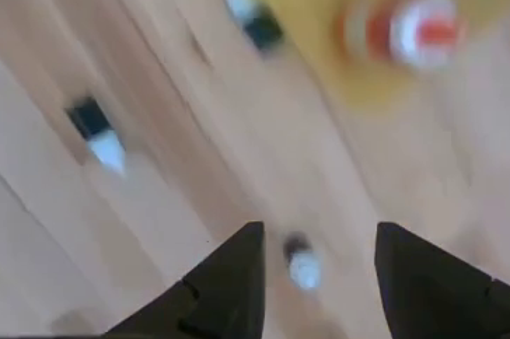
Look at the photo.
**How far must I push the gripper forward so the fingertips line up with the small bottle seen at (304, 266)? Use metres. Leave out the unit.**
0.178

